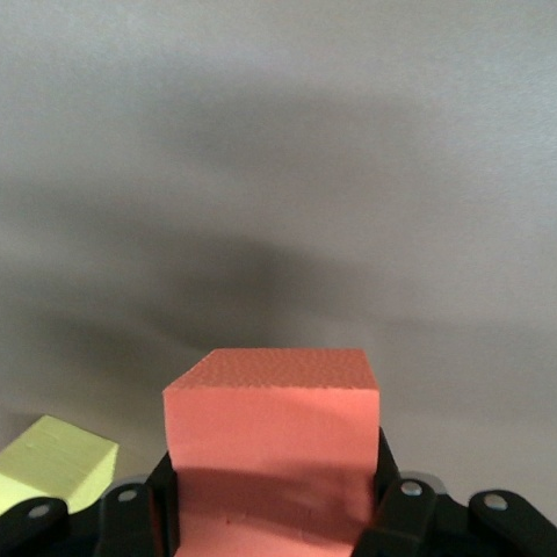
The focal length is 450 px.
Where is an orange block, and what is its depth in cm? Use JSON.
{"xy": [272, 428], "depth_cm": 12.0}
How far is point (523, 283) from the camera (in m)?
0.250
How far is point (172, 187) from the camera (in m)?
0.272
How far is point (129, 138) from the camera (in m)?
0.267
